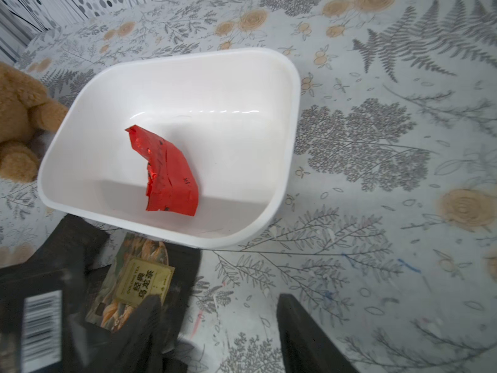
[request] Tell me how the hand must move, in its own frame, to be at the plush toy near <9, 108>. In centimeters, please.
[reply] left by 27.8 centimeters, up by 5.2 centimeters, forward by 22.3 centimeters
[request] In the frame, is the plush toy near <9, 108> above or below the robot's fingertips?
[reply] above
